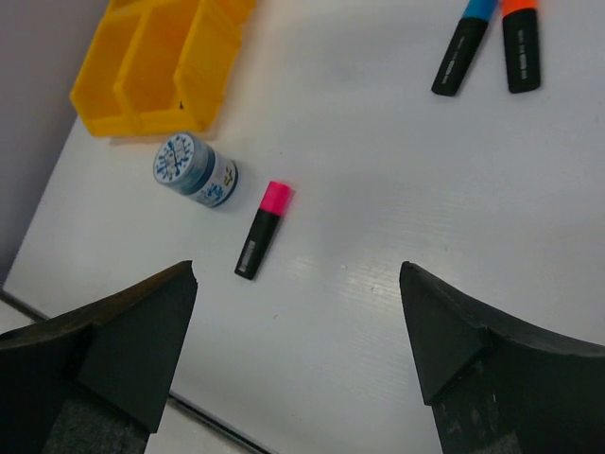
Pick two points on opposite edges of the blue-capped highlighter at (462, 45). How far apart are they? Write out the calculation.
Actual size ≈ 2.4 cm
Edges: (451, 40), (475, 51)
Size in the image = √((475 - 451)² + (51 - 40)²) = 26 px
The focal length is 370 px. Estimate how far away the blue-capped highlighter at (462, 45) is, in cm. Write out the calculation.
Distance = focal length × actual size / size in the image = 370 × 2.4 / 26 = 34.2 cm
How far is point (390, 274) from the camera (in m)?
0.317
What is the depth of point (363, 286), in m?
0.326
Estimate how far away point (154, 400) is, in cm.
11.3
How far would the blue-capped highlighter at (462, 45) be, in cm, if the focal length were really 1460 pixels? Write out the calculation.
Distance = focal length × actual size / size in the image = 1460 × 2.4 / 26 = 134.8 cm
